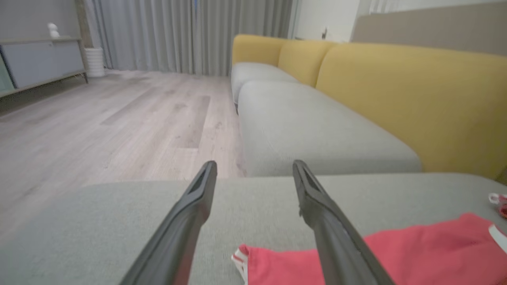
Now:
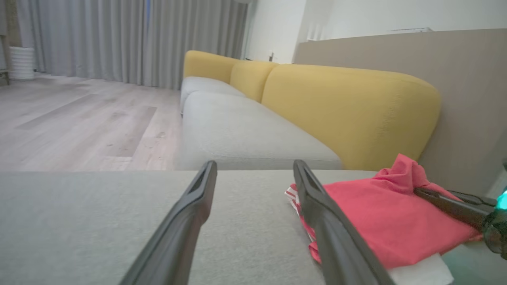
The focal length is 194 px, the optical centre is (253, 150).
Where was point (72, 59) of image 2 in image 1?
[133, 55]
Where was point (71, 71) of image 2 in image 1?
[133, 65]
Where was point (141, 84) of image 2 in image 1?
[193, 72]
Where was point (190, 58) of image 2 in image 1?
[238, 43]
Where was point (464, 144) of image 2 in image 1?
out of view
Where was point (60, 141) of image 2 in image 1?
[138, 135]
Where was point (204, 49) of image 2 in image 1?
[250, 31]
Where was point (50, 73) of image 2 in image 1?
[117, 69]
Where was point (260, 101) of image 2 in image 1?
[315, 86]
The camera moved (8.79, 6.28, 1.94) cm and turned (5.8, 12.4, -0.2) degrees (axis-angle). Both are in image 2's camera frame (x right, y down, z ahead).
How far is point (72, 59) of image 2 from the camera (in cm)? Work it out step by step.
Match in image 1: (133, 55)
Lens distortion: too large to triangulate
Estimated depth ≈ 268.4 cm
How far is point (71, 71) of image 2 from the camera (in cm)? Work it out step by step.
Match in image 1: (133, 65)
Lens distortion: too large to triangulate
Estimated depth ≈ 273.0 cm
